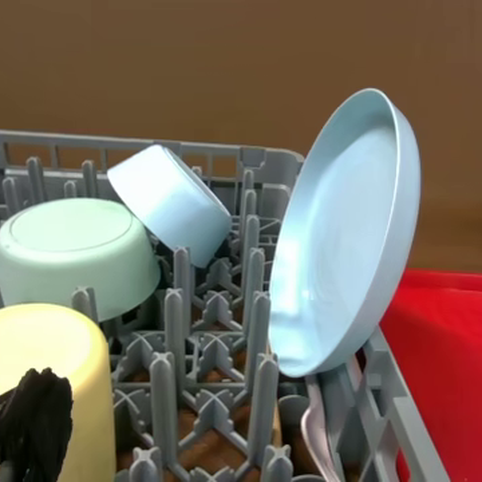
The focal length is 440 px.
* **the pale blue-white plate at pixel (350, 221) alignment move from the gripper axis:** right 1.9 inches, then down 1.8 inches
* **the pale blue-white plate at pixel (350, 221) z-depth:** 11.8 inches
